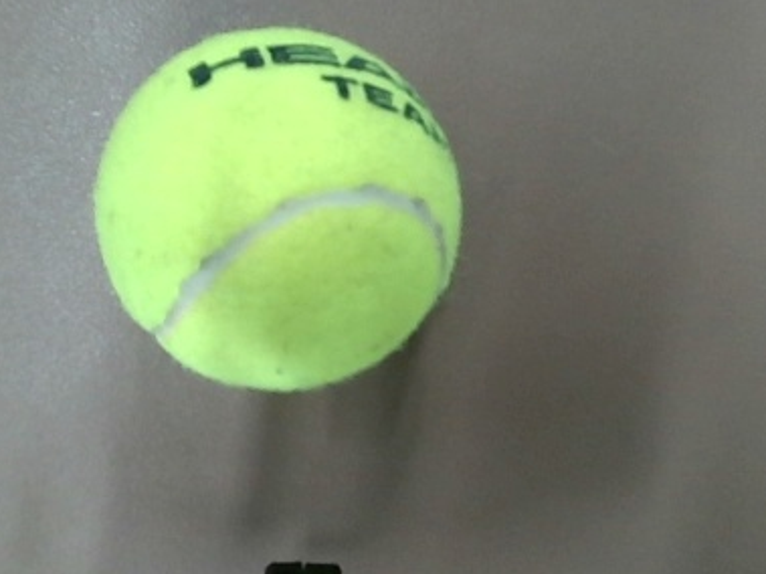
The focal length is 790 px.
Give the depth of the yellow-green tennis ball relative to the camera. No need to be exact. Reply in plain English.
Roughly 13 cm from the viewpoint.
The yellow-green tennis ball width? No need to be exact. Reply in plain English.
Something like 7 cm.
